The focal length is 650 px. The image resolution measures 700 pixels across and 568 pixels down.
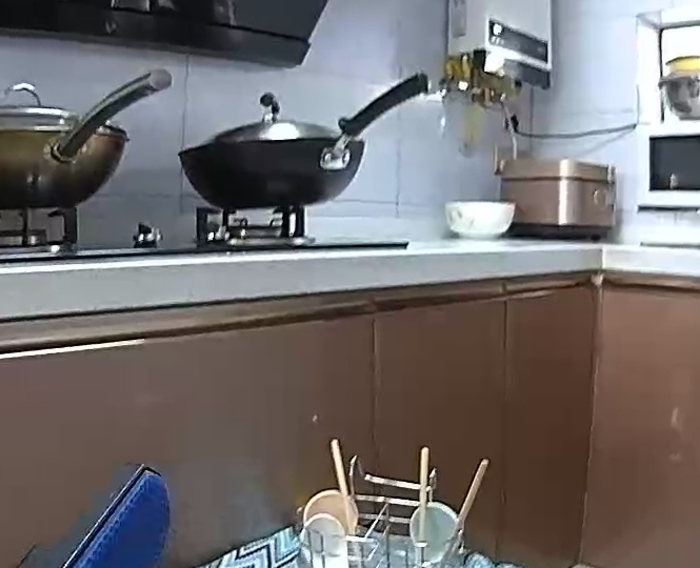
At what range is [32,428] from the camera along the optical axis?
568 millimetres

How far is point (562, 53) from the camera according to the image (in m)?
1.83

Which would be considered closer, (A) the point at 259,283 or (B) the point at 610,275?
(A) the point at 259,283

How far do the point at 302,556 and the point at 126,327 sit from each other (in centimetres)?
28.3

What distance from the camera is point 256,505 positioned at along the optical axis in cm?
74.4

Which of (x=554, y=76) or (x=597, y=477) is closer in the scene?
(x=597, y=477)

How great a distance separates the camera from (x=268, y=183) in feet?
3.23

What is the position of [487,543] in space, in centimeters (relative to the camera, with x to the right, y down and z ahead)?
(23.2, 45.7, 105.9)

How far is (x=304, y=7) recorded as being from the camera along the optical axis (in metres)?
1.25

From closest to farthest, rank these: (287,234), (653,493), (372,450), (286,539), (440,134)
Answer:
(286,539)
(372,450)
(287,234)
(653,493)
(440,134)

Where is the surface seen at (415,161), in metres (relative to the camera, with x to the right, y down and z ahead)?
(0.165, -0.317, 1.654)

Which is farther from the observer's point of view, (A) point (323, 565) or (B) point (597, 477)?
(B) point (597, 477)

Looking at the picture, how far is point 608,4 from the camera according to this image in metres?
1.71

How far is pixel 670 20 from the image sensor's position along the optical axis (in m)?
1.57

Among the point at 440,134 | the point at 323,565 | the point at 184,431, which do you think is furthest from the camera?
the point at 440,134

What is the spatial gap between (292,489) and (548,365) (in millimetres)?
571

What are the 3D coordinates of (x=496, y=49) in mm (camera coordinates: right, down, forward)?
(373, -620, 1606)

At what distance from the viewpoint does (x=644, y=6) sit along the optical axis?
5.344ft

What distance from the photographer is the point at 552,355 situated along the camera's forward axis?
1136 millimetres

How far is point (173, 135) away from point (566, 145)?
46.33 inches

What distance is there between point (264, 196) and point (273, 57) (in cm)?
44.8

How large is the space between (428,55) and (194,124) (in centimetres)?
71.6

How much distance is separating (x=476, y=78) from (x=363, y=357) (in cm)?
111.4
